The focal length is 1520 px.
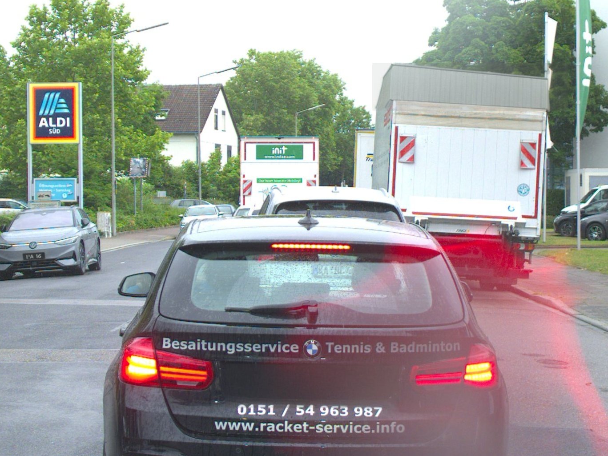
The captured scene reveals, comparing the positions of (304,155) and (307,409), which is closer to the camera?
(307,409)

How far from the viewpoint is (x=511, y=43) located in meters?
78.1

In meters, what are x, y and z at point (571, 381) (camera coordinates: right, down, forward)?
(2.34, 1.33, 13.39)

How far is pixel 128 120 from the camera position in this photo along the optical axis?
2831 inches

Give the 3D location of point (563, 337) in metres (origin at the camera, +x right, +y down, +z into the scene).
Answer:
(3.01, 1.27, 17.78)

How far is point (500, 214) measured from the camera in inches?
983

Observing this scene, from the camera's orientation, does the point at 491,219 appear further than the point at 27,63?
No

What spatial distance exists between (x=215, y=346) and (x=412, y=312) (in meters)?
0.98

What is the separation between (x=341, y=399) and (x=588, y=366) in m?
9.08

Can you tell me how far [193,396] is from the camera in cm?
598

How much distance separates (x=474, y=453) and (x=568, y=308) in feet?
56.4

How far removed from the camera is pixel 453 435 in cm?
602

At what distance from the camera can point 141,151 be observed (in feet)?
241

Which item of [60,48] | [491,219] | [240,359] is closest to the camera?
[240,359]

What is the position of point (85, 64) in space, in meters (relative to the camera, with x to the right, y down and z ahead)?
(-10.34, -7.68, 71.73)

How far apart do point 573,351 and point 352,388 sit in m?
10.3

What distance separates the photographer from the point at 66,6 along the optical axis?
7370cm

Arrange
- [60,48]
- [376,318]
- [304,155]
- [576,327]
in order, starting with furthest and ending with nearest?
1. [60,48]
2. [304,155]
3. [576,327]
4. [376,318]

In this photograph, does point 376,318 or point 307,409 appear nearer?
point 307,409

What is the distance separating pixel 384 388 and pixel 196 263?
35.3 inches

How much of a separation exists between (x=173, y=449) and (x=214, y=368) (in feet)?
1.16

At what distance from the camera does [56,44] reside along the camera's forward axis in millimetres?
72154

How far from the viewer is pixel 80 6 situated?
7363 centimetres
